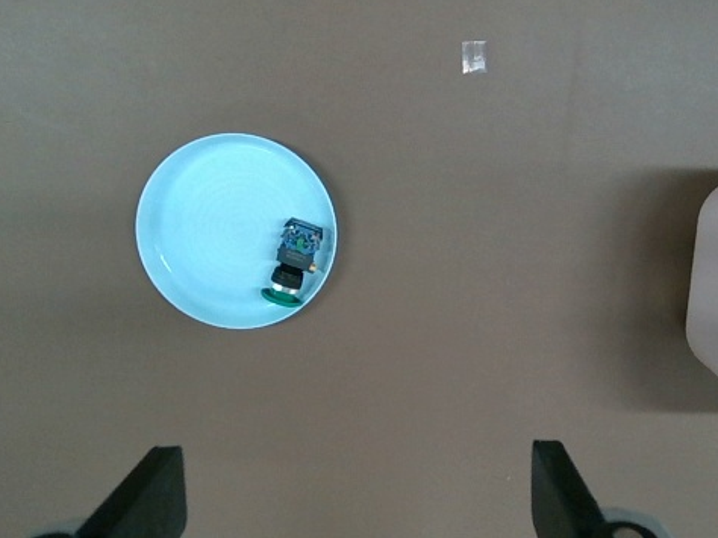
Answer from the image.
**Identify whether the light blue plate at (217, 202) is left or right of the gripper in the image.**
left

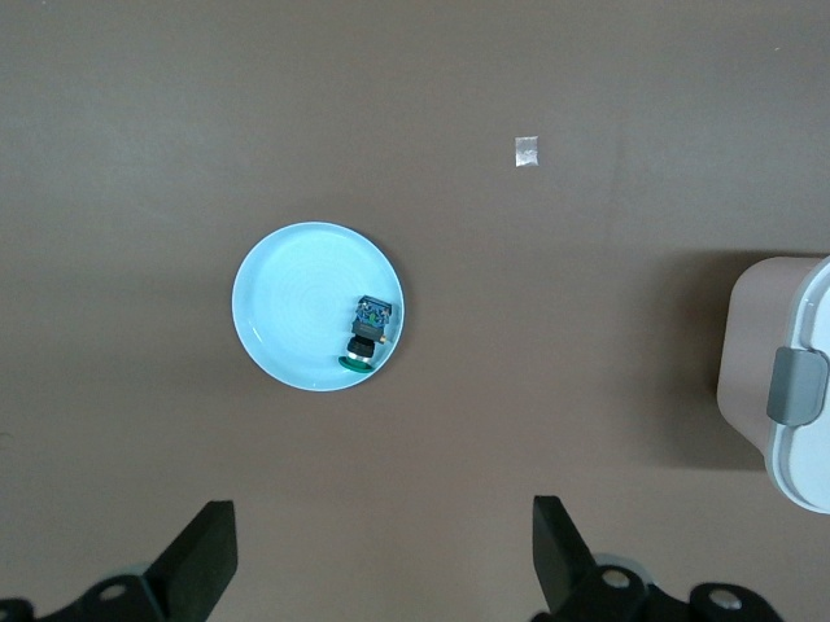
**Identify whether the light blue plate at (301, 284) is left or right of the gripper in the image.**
left

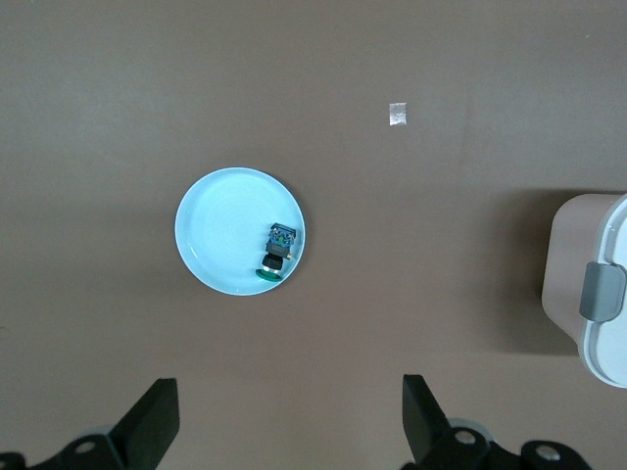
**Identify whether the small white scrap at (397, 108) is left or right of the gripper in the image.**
right

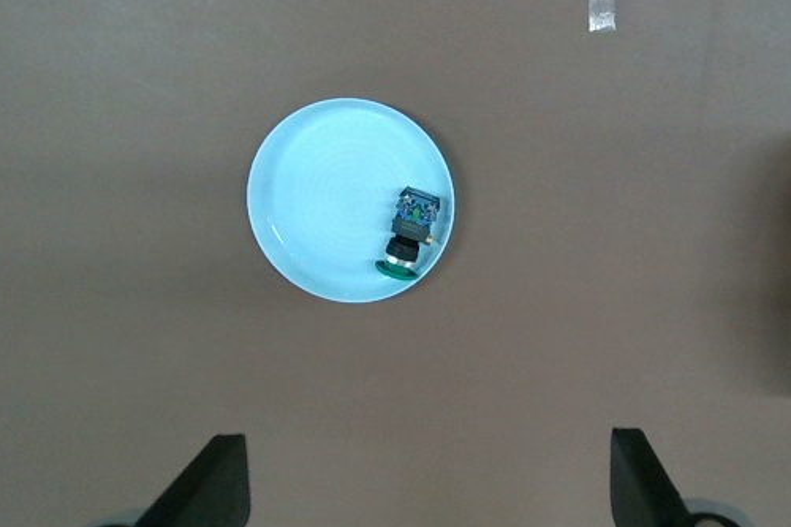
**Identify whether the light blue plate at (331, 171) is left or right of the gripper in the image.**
left

